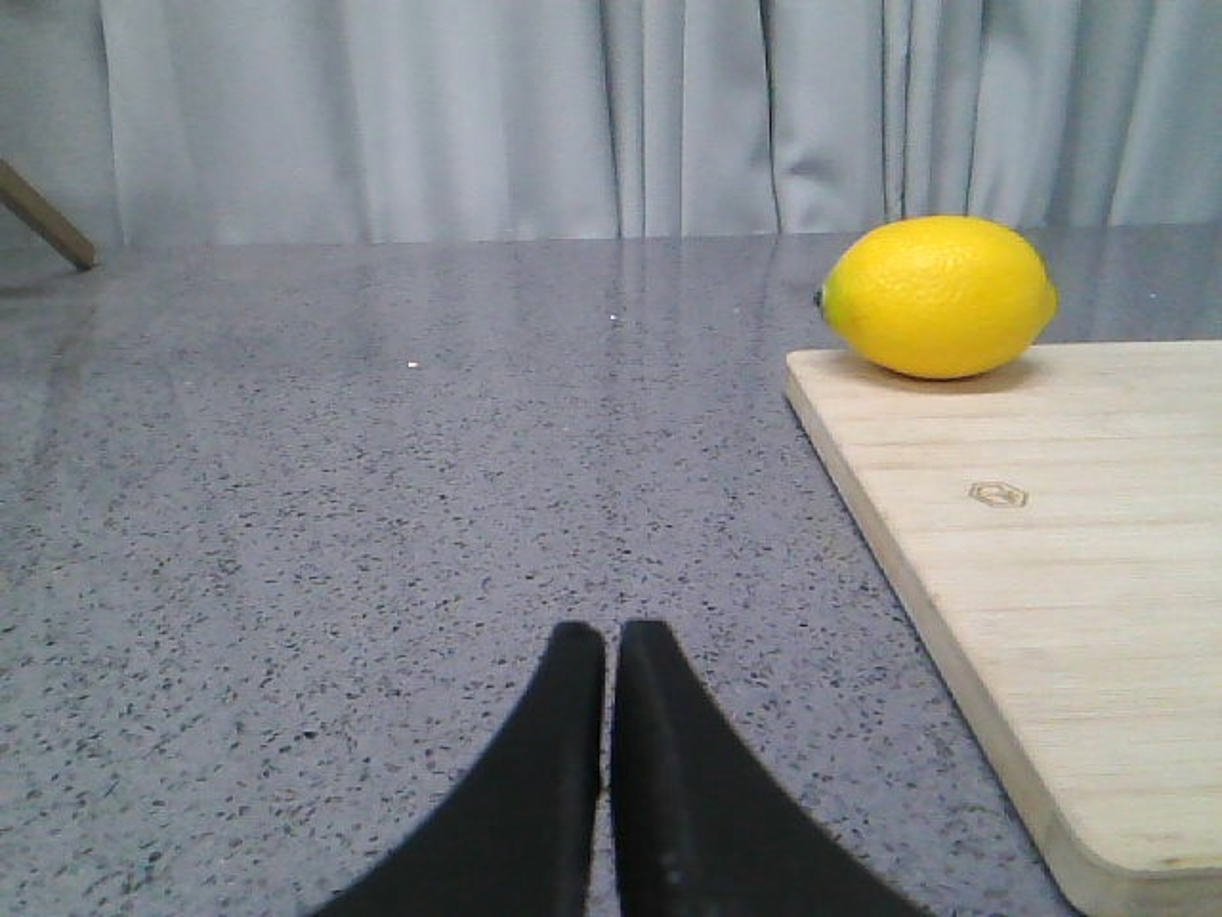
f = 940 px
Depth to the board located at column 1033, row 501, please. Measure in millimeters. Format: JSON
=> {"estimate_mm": 290}
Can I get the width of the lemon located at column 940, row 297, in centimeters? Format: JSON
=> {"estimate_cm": 6.2}
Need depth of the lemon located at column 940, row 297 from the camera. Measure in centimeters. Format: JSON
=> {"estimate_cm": 35.1}
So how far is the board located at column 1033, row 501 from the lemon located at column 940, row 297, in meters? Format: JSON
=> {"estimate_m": 0.093}
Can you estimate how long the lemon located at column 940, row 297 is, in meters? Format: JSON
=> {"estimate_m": 0.088}
